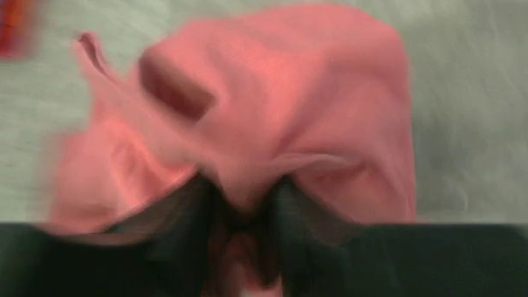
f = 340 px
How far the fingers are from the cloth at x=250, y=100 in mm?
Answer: 30
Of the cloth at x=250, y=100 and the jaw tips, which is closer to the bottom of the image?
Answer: the jaw tips
